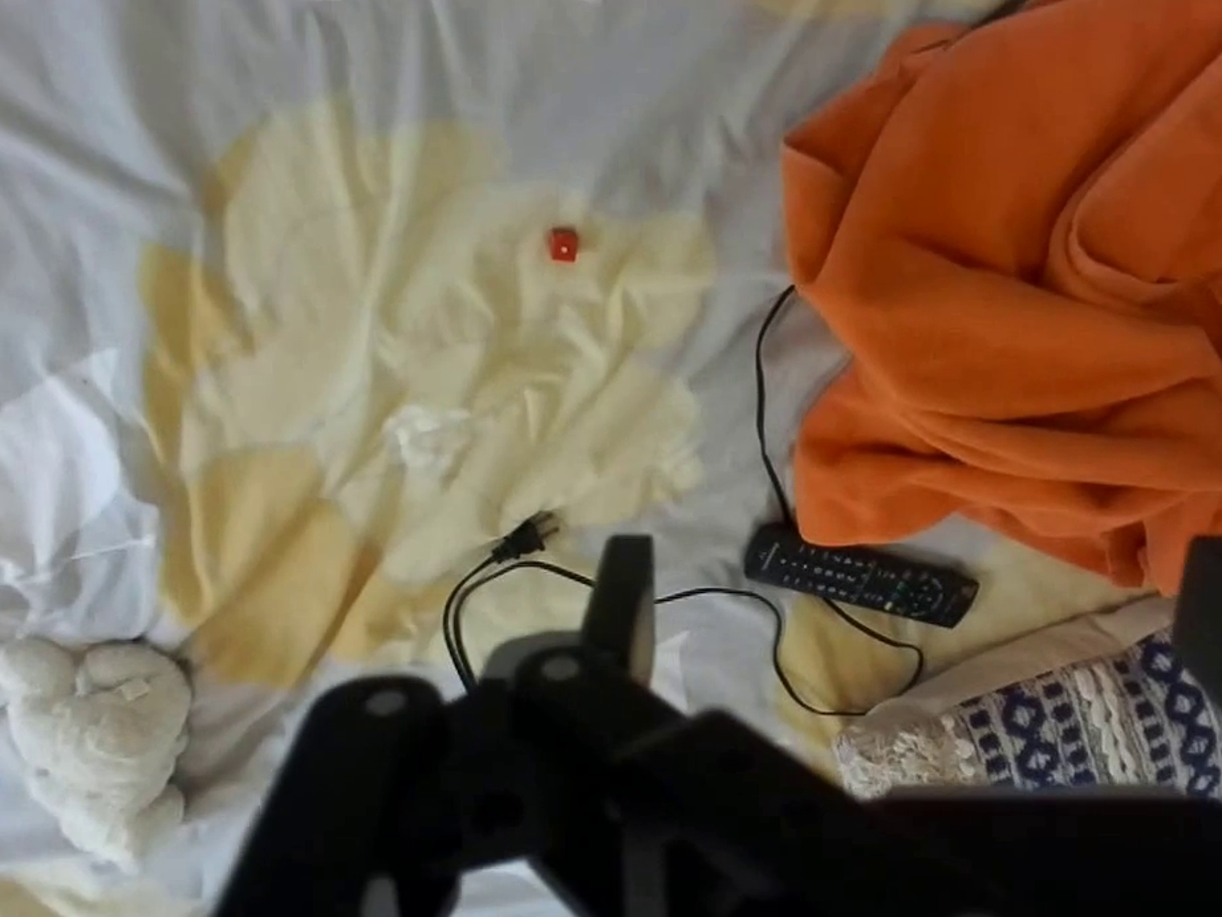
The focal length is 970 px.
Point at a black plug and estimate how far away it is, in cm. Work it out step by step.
Location: (536, 530)
Edges: (491, 562), (555, 521)
Span in pixels = sqrt((555 - 491)^2 + (562 - 521)^2) = 76 px
Real span: about 5.4 cm
Distance = focal length * real span / span in pixels = 970 * 5.4 / 76 = 68.9 cm
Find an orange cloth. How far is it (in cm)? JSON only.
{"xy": [1038, 231], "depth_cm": 62.3}
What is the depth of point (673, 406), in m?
0.681
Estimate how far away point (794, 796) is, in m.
0.087
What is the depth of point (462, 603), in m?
0.736
